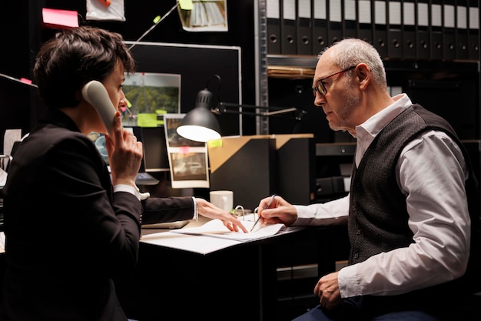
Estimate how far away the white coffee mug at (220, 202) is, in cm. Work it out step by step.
Edges: (209, 201), (233, 201)
Actual span ≈ 9.3 cm
Span in the image = 233 − 209 = 24 px
Focal length ≈ 520 px
Depth = focal length × actual span ÷ span in the image = 520 × 9.3 ÷ 24 = 201.5 cm
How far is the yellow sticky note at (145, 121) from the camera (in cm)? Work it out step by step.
Edges: (136, 120), (157, 120)
Actual span ≈ 9.3 cm
Span in the image = 157 − 136 = 21 px
Depth = focal length × actual span ÷ span in the image = 520 × 9.3 ÷ 21 = 230.3 cm
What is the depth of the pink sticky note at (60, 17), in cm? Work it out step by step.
Edges: (42, 17), (78, 20)
Actual span ≈ 15.5 cm
Span in the image = √((78 − 42)² + (20 − 17)²) = 36 px
Depth = focal length × actual span ÷ span in the image = 520 × 15.5 ÷ 36 = 223.9 cm
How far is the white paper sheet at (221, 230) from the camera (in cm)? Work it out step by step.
Edges: (186, 234), (280, 224)
Actual span ≈ 30.4 cm
Span in the image = √((280 − 186)² + (234 − 224)²) = 95 px
Depth = focal length × actual span ÷ span in the image = 520 × 30.4 ÷ 95 = 166.4 cm
